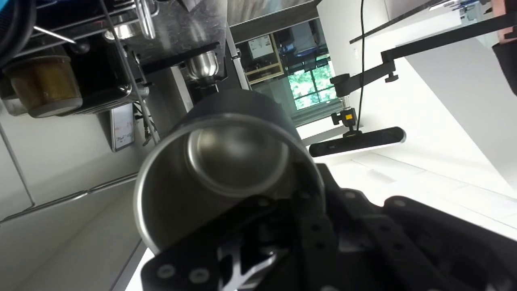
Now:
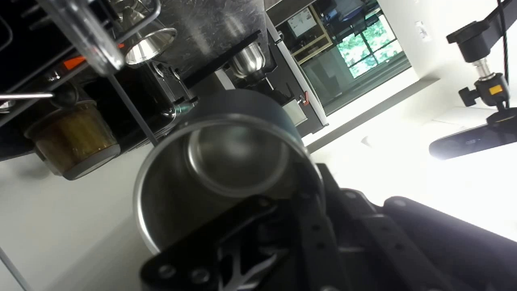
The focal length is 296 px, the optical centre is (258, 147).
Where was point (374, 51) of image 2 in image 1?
[319, 90]
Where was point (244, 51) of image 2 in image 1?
[202, 56]
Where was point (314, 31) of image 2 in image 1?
[270, 58]
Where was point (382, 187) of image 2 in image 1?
hidden
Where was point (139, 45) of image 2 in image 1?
[119, 26]
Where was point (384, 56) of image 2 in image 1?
[327, 97]
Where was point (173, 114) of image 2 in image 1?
[128, 91]
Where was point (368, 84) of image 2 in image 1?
[309, 117]
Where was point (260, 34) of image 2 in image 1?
[219, 46]
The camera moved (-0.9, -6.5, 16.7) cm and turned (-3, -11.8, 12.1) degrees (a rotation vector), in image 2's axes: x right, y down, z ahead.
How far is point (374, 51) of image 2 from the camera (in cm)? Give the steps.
Same point in image 1: (319, 90)
Lens distortion: small
With the camera's turn undone = (319, 90) rotated by (3, 11.8, -12.1) degrees = (371, 50)
Parallax in x = 371 − 374 = -3 px, too small to triangulate
Estimated depth ≈ 454.1 cm
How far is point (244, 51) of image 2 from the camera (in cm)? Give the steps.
Same point in image 1: (202, 56)
Lens distortion: small
With the camera's turn undone = (202, 56) rotated by (3, 11.8, -12.1) degrees = (244, 49)
Parallax in y = 49 − 51 = -2 px, too small to triangulate
Estimated depth ≈ 136.1 cm
